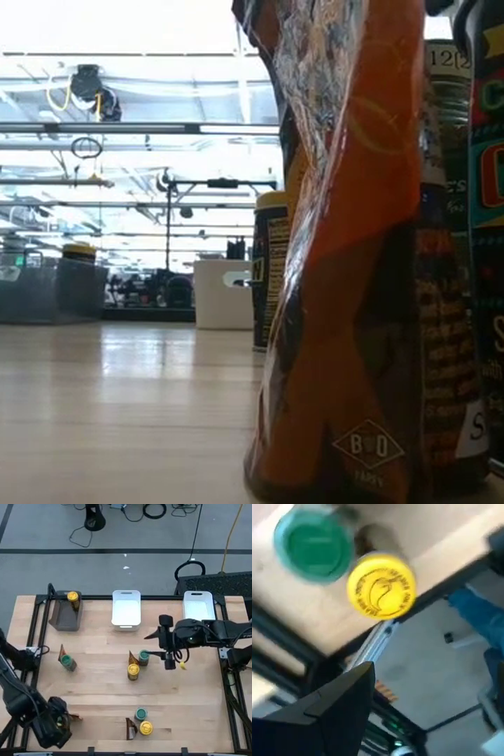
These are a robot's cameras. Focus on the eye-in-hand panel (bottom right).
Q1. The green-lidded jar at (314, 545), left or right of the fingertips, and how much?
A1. Left 6.9 cm

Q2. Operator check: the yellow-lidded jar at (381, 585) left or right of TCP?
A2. Left

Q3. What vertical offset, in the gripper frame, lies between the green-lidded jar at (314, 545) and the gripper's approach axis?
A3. Up 5.8 cm

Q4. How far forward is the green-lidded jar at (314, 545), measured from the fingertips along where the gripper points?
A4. About 4.7 cm

